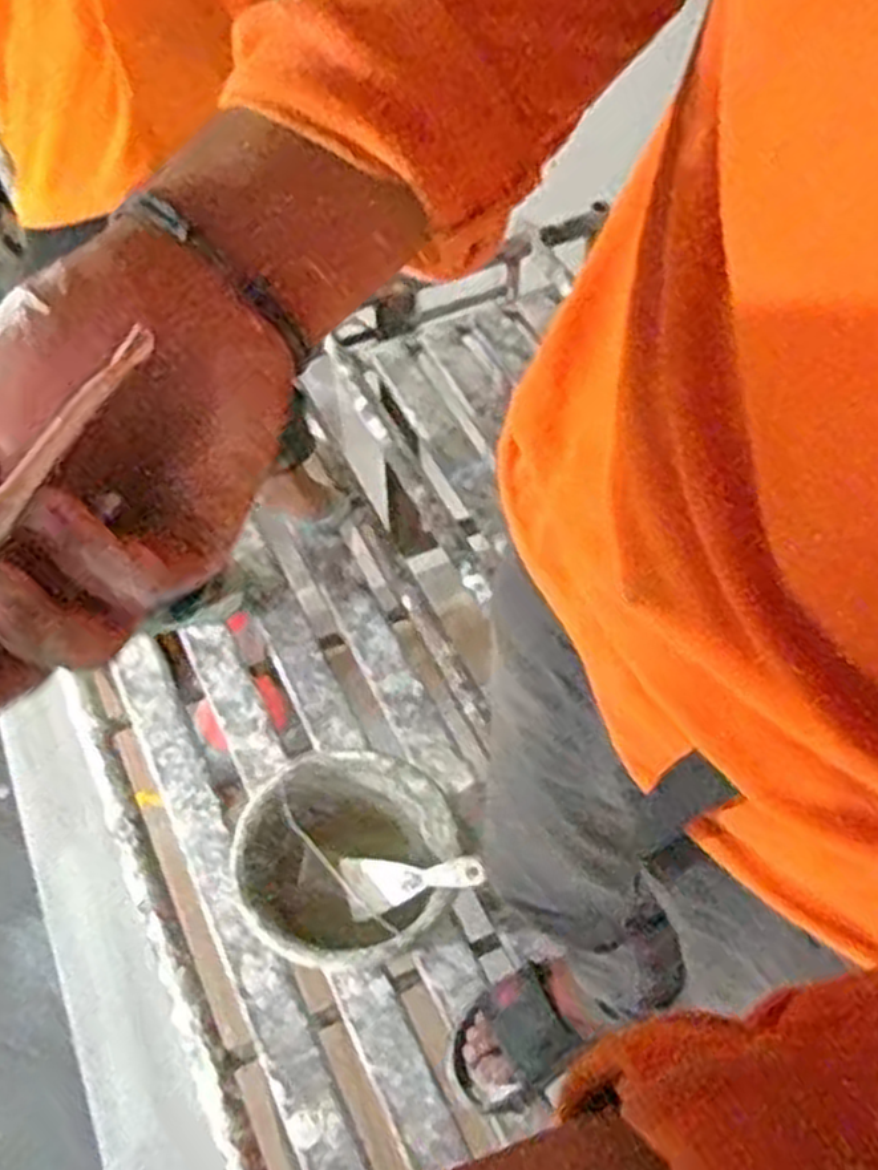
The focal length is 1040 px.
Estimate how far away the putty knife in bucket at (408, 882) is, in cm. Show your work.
Opposite edges: (339, 882), (485, 880)
True size ≈ 16.4 cm
Size in the image = √((485 − 339)² + (882 − 880)²) = 146 px
Depth = focal length × true size ÷ size in the image = 1040 × 16.4 ÷ 146 = 116.8 cm
